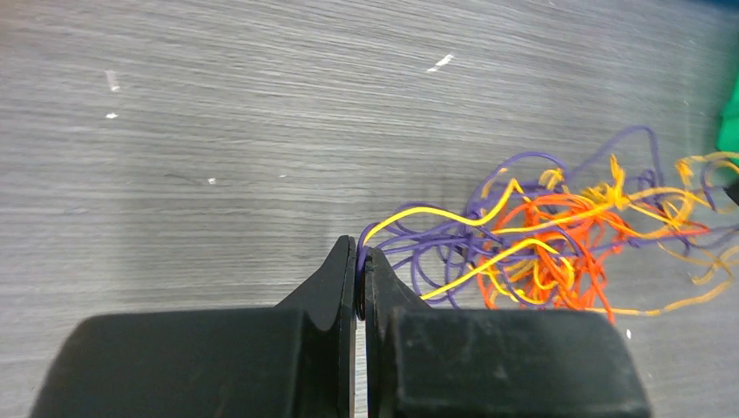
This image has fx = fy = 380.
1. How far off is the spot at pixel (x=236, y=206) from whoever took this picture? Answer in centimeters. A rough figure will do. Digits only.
20
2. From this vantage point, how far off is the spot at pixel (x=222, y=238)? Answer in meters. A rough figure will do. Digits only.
0.19
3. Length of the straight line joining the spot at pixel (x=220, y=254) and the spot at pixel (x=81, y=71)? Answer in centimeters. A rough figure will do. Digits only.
11
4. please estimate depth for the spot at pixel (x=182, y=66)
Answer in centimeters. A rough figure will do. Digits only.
20
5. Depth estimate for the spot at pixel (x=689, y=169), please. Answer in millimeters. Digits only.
313
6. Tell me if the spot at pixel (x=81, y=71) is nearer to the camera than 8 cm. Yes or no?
no
